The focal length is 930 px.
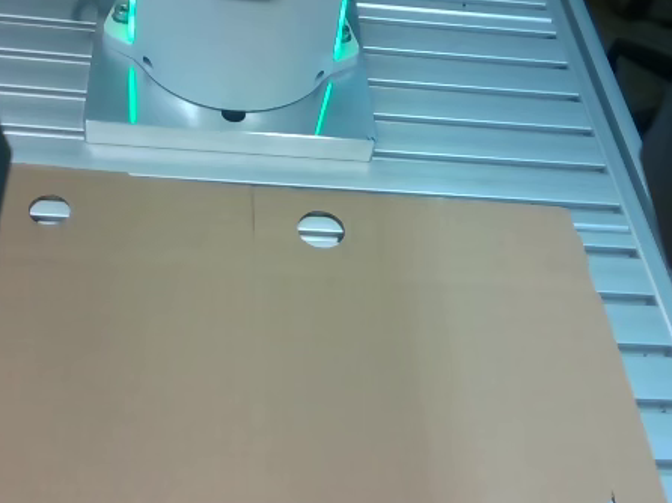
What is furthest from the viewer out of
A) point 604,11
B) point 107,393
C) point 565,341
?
point 604,11

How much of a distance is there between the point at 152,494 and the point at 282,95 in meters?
0.272

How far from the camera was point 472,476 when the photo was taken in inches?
19.74

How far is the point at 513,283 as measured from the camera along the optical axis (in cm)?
59.5

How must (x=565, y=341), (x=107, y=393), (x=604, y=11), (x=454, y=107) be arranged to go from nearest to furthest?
(x=107, y=393) < (x=565, y=341) < (x=454, y=107) < (x=604, y=11)

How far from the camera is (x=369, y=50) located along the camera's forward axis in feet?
2.378

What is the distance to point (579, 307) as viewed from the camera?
23.27 inches

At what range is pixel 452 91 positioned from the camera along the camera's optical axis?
0.710 metres

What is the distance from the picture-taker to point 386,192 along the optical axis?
0.628 metres

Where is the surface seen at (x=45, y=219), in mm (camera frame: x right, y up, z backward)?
(-176, 20, -561)

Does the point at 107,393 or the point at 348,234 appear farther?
the point at 348,234

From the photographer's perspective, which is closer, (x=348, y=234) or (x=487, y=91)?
(x=348, y=234)

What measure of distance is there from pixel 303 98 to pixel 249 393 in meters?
0.221

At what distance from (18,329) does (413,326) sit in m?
0.227

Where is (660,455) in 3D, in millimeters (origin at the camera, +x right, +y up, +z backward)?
(181, -114, -532)

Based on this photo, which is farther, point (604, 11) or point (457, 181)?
point (604, 11)

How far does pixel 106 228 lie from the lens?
0.565 metres

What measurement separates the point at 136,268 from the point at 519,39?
1.282 ft

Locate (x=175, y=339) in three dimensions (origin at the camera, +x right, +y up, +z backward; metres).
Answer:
(-0.091, -0.050, -0.526)

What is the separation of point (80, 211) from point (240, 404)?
0.536ft

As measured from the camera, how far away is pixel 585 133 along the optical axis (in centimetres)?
70.7

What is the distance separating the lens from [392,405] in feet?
1.708

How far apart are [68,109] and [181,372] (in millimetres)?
215
